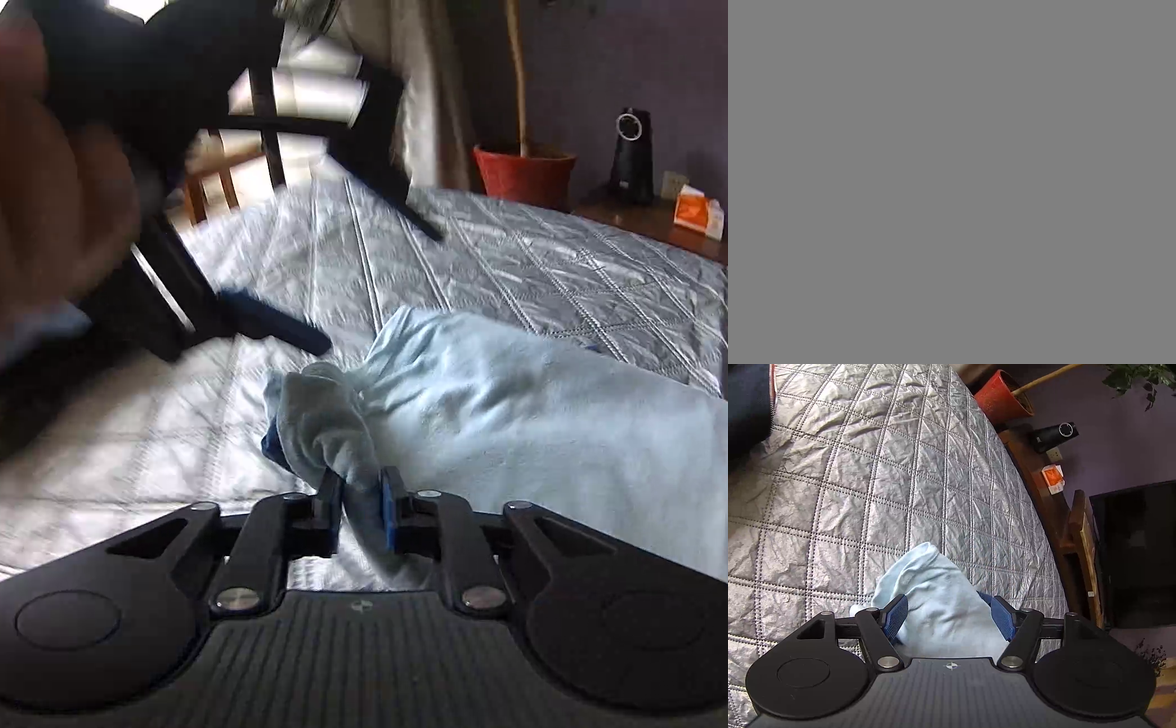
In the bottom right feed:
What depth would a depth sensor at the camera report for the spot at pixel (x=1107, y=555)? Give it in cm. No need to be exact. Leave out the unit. 93
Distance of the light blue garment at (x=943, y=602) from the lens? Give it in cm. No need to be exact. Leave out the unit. 23
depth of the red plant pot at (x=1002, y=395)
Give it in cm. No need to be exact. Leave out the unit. 62
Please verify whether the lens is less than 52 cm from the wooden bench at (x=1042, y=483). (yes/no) No
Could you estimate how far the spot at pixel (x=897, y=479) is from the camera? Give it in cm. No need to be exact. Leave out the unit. 22
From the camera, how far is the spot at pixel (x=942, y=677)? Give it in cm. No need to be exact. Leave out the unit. 5
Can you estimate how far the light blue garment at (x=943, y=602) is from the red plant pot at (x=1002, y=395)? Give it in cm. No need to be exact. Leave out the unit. 80
